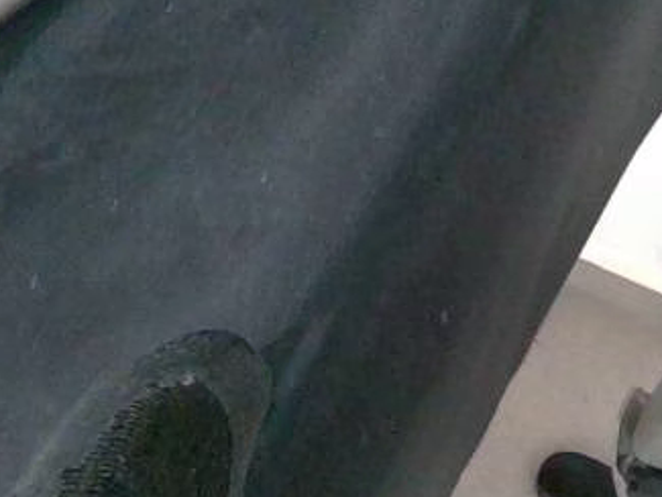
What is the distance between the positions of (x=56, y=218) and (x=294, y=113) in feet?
0.145

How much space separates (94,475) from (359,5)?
113mm

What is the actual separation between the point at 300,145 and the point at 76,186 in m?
0.039

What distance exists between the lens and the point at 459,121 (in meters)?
0.144

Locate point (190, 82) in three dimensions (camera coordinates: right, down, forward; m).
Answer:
(-0.025, -0.031, 0.158)

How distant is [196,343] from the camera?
0.318 ft

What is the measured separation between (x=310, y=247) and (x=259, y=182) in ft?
0.057

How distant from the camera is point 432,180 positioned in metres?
0.140

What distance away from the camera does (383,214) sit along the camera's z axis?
0.445ft

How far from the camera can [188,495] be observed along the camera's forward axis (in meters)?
0.081

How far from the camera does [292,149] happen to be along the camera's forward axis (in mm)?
146

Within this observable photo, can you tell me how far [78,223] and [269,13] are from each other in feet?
0.177

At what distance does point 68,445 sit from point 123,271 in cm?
6.6

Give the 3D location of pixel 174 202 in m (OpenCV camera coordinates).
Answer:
(-0.026, -0.008, 0.146)

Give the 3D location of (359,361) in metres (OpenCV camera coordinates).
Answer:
(0.005, 0.018, 0.128)

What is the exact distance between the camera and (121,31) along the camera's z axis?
165mm

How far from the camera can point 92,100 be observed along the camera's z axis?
0.158 m

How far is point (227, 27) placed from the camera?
163 millimetres
